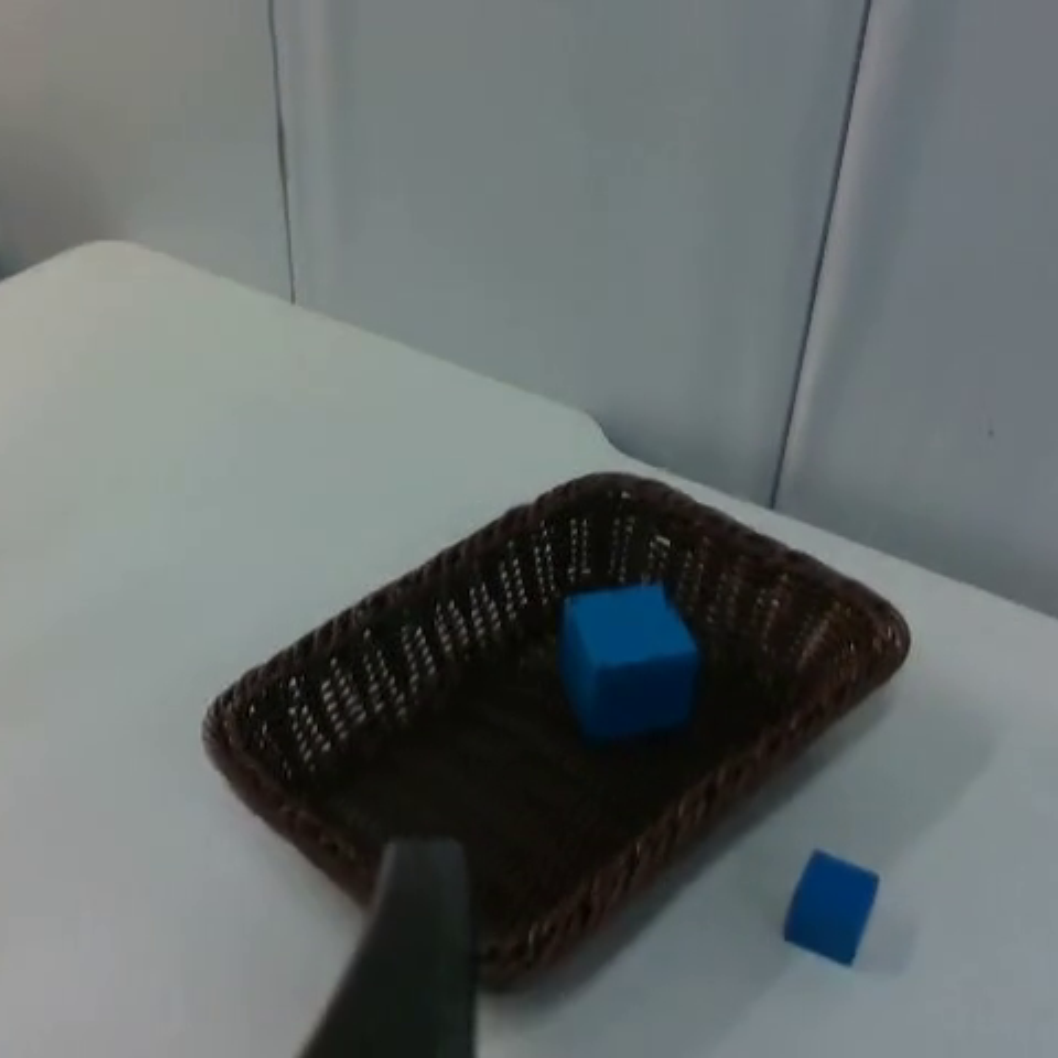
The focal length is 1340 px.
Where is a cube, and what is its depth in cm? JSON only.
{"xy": [627, 657], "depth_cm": 60.6}
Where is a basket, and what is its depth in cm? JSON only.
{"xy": [406, 591], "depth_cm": 64.4}
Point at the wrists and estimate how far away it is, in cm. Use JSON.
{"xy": [408, 970], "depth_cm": 8.9}
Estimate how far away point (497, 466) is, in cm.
85.3
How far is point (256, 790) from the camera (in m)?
0.553
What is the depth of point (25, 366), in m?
0.963
